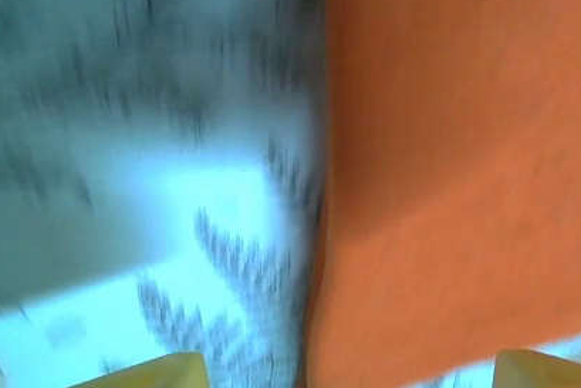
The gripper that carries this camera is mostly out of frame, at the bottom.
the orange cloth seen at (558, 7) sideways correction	4.3 cm to the right.
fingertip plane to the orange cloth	4.9 cm.
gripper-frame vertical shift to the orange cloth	5.3 cm up.
